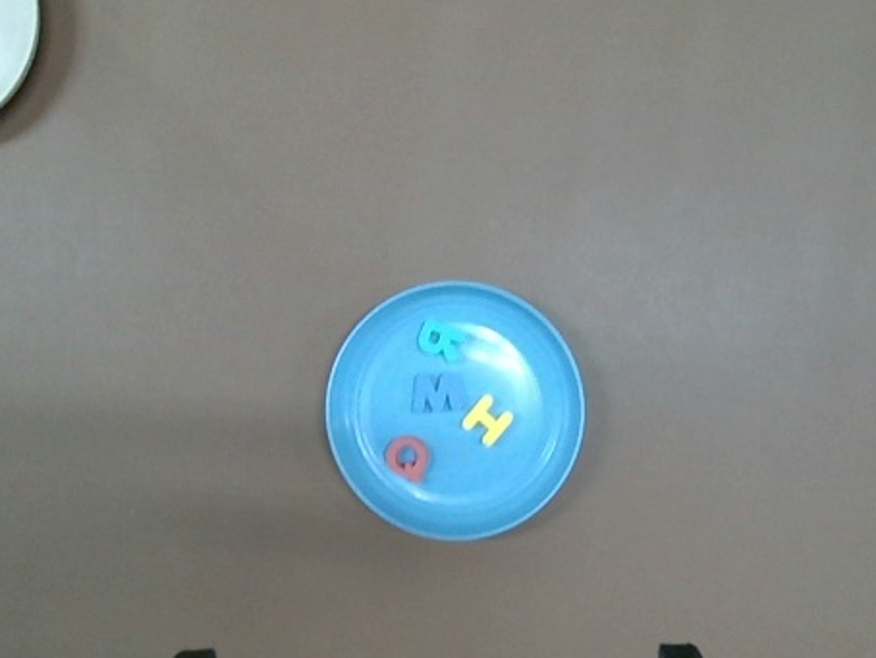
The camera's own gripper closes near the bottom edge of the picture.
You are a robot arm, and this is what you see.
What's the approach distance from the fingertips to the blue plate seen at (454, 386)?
16.7 inches.

